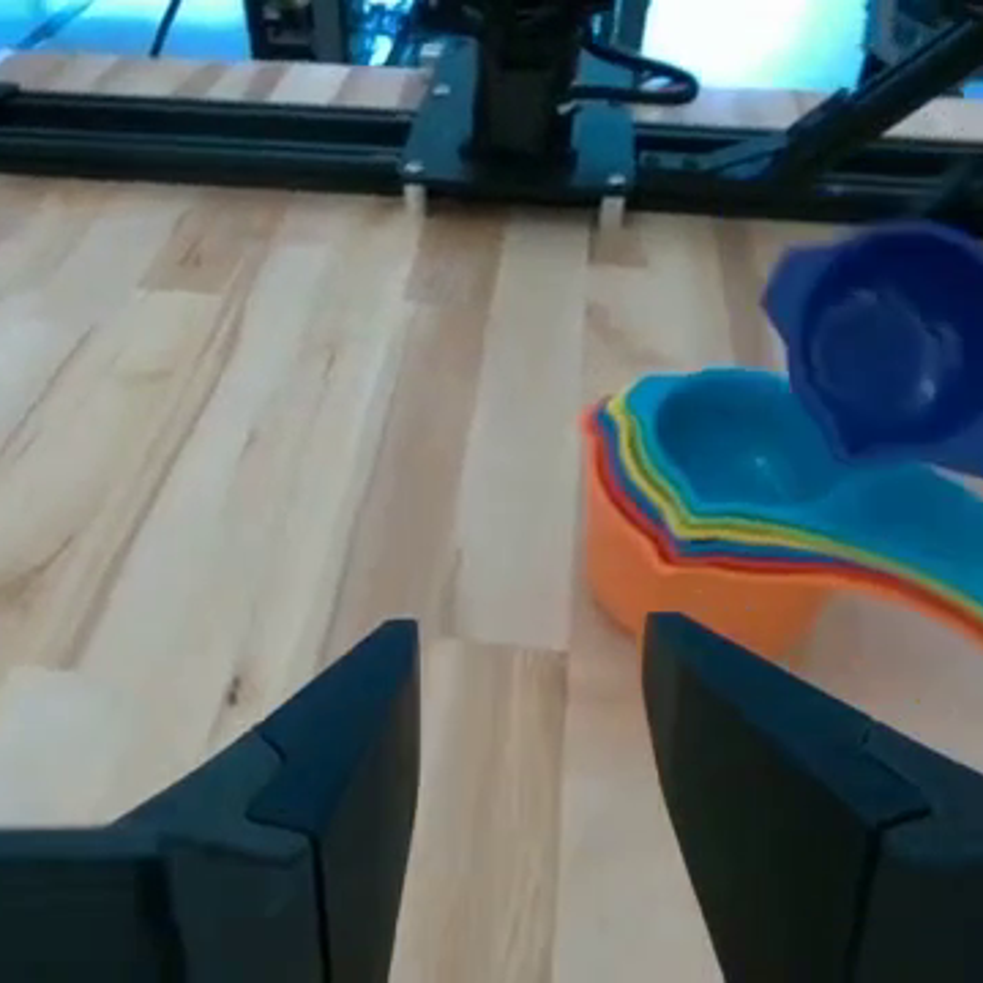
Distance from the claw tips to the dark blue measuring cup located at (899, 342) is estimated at 15 cm.
